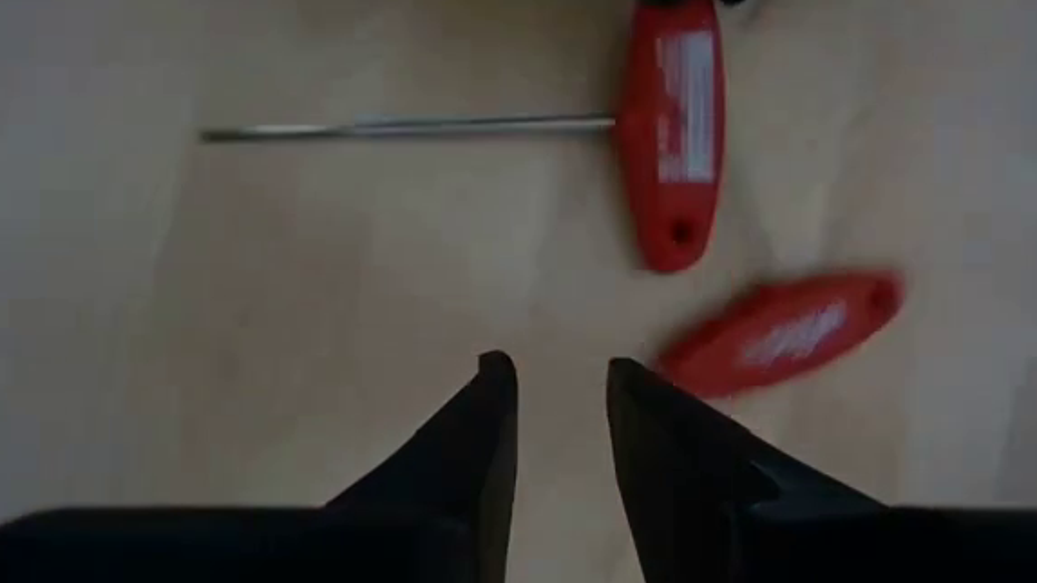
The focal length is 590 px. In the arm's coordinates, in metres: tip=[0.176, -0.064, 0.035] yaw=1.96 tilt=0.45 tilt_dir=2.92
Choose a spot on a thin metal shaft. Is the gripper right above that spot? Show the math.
Thin metal shaft: at (585, 122)
Where the gripper would land: (499, 359)
Error right in the picture ≈ 0.022 m
Error up in the picture ≈ 0.061 m
Picture right, in the arm's axes = (cos(yaw), sin(yaw)) = (cos(1.96), sin(1.96)) = (-0.379, 0.925)
Picture up, in the arm's axes = (-sin(yaw), cos(yaw)) = (-0.925, -0.379)
Move = error right · picture right + error up · picture up = 0.022 · (-0.379, 0.925) + 0.061 · (-0.925, -0.379) = (-0.065, -0.003) m
Target = tip + move = (0.176, -0.064) + (-0.065, -0.003) = (0.111, -0.067) m
Distance to move = √((-0.065)² + (-0.003)²) = 0.065 m
Lined up (within 0.02 m)? 0.065 ≥ 0.02, so no
